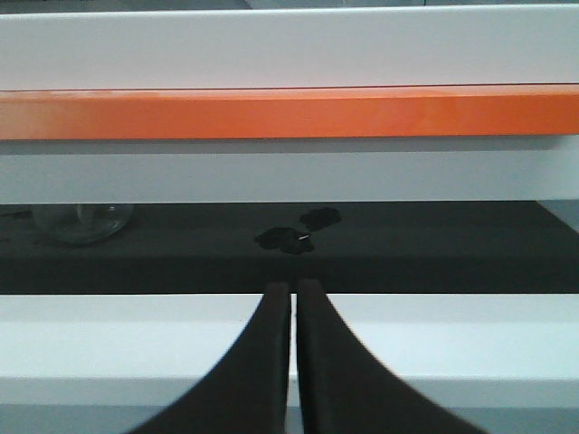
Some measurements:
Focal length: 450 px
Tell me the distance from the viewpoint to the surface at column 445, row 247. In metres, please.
roughly 0.365 metres
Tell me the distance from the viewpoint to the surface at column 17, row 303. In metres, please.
roughly 0.269 metres
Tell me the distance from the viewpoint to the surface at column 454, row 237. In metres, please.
roughly 0.379 metres
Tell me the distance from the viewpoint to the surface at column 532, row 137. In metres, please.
roughly 0.230 metres
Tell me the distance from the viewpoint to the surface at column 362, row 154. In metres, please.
roughly 0.235 metres
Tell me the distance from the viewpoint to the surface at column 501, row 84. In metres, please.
roughly 0.225 metres
